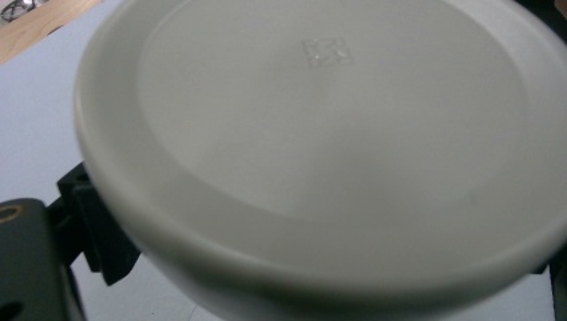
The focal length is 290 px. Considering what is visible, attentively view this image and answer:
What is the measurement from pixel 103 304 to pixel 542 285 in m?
0.276

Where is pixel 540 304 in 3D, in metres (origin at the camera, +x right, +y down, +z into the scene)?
(0.160, 0.089, 0.180)

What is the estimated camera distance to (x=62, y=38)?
31.8cm

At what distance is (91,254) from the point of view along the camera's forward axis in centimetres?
8.1

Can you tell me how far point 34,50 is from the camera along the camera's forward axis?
0.305 m

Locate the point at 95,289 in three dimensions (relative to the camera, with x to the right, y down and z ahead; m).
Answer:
(-0.117, 0.080, 0.179)

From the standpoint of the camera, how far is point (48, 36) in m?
0.318

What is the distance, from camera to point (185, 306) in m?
0.174

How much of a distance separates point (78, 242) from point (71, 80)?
0.892ft

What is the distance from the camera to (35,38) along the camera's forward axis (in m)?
0.349

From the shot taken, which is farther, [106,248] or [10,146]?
[10,146]

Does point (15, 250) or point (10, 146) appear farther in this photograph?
point (10, 146)

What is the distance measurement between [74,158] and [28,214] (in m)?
0.190

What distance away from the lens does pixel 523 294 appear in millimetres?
183

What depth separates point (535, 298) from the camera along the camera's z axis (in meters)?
0.182

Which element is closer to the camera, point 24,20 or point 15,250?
point 15,250

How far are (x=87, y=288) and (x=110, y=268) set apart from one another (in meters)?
0.130
